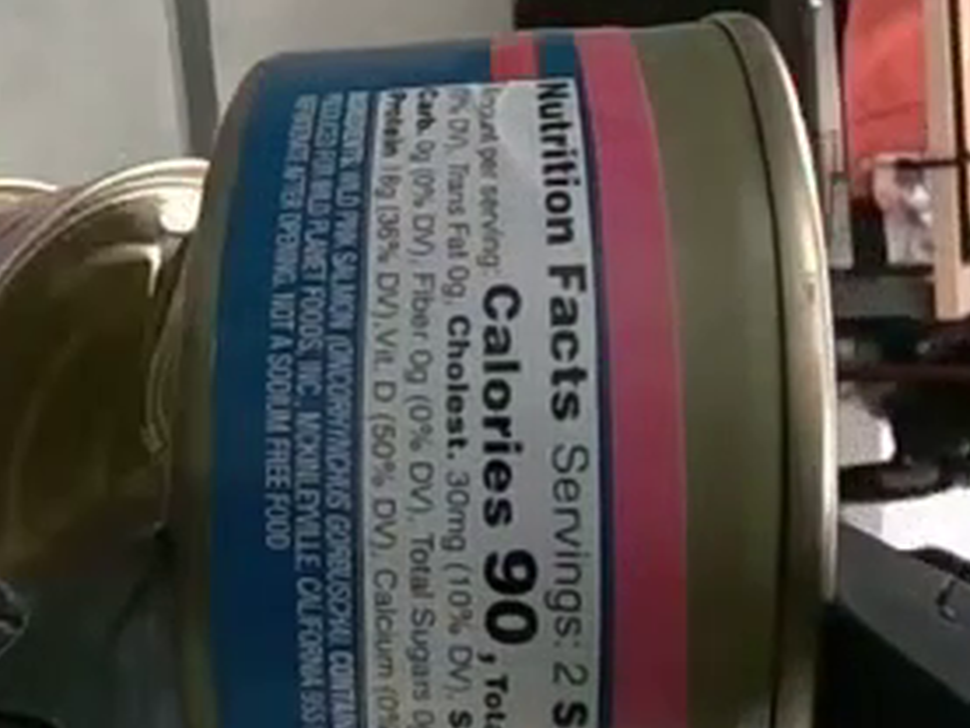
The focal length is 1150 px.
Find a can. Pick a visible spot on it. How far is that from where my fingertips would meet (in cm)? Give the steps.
Where the fingertips would meet: at (458, 500), depth ≈ 10.9 cm
Can: at (502, 376), depth ≈ 7.8 cm
Forward = object depth − fingertip depth = 7.8 − 10.9 = -3.1 cm
Right of the fingertips ≈ 0.0 cm
Down from the fingertips ≈ -1.4 cm
Straight-line distance = √(forward² + right² + down²) = √((-3.1)² + 0.0² + (-1.4)²) = 3.4 cm
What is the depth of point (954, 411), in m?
2.714
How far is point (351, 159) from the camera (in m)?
0.087
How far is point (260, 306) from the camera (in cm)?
8.2
